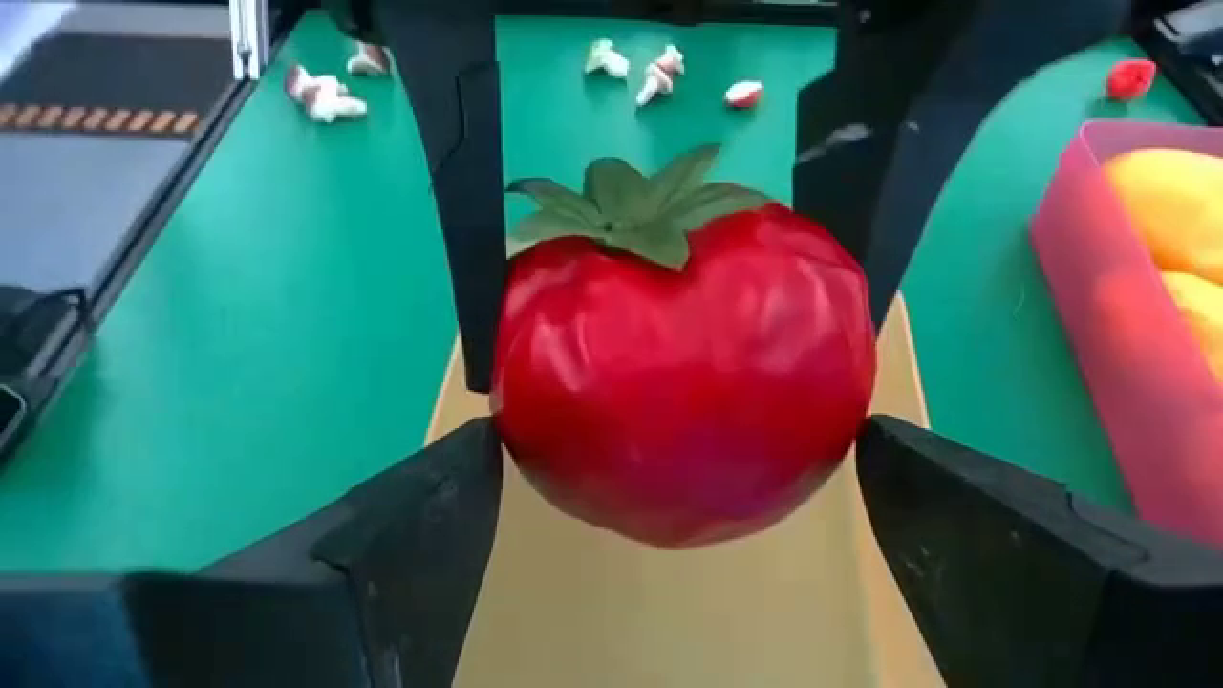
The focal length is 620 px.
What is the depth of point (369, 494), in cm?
7.5
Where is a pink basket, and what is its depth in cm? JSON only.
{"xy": [1157, 392], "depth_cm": 27.1}
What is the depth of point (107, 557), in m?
0.266
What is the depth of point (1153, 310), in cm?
27.5
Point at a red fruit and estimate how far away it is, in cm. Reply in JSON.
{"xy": [685, 369], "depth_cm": 8.6}
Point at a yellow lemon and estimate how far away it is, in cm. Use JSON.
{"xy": [1166, 180], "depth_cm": 31.3}
